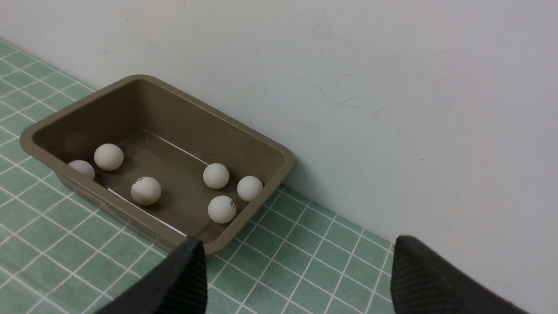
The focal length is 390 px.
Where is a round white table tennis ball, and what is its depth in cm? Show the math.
Location: (221, 207)
Edge pixels: (208, 209), (236, 209)
Size in pixels = 236 − 208 = 28 px
Physical size ≈ 3.9 cm
Distance = focal length × physical size / size in pixels = 390 × 3.9 / 28 = 54.3 cm
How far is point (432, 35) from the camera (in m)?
0.428
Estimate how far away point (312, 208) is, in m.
0.636
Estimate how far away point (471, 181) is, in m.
0.507
